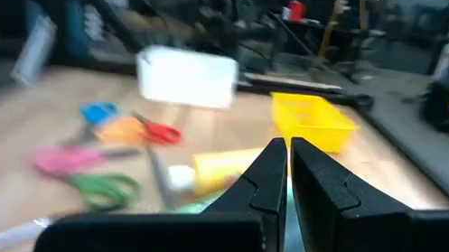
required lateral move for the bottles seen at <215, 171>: left
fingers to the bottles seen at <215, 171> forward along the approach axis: 19.6 centimeters
